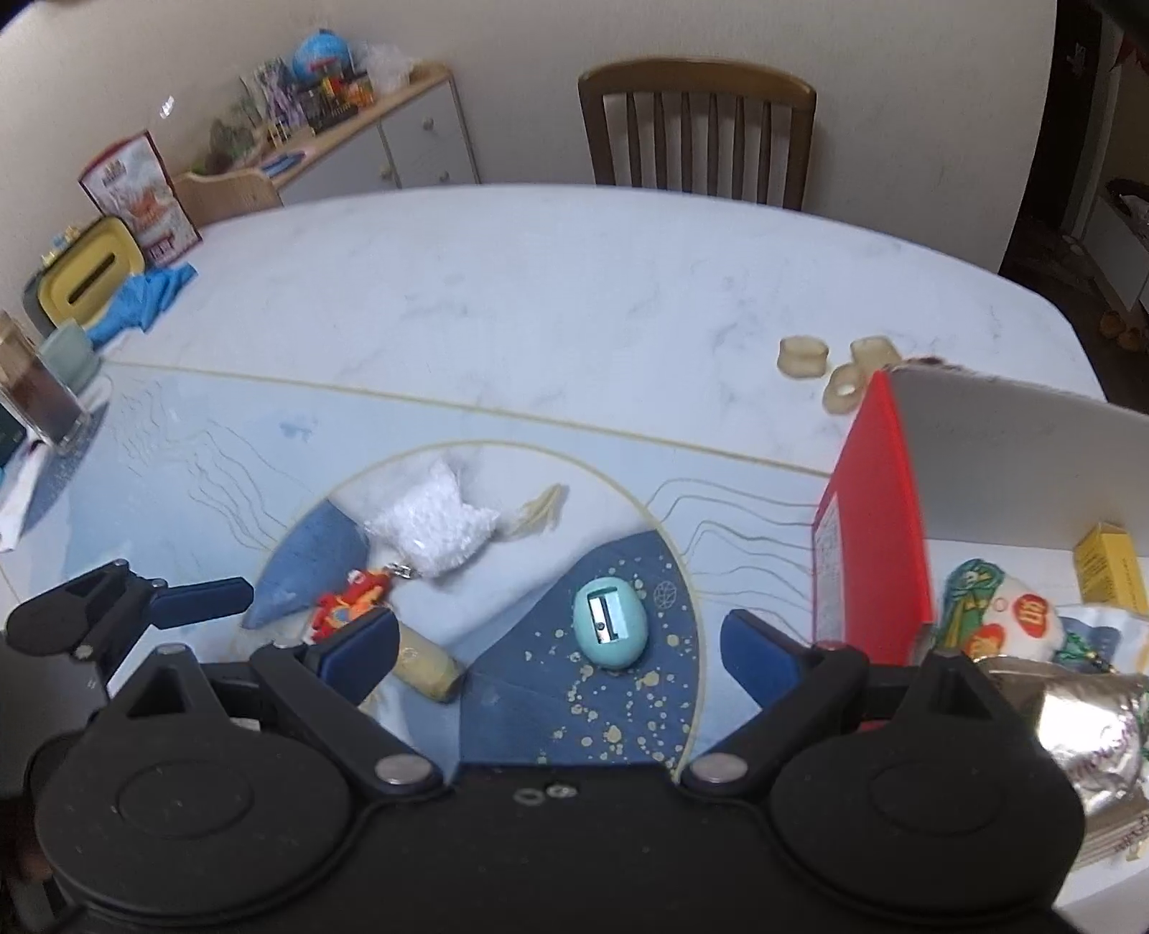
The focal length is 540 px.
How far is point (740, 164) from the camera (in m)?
0.895
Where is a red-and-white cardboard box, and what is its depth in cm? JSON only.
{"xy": [955, 465], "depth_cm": 18.4}
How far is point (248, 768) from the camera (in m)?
0.049
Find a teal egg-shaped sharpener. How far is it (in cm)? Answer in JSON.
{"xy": [608, 608], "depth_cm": 22.1}
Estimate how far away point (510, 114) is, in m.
1.001
